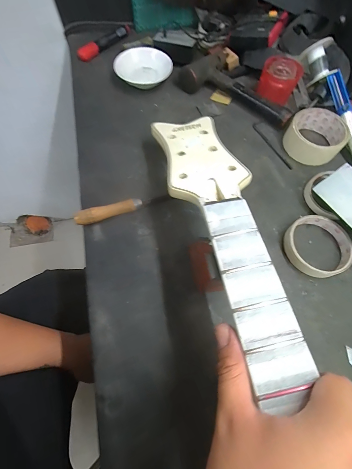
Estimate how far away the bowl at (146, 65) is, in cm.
43.0
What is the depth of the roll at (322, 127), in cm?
37.1
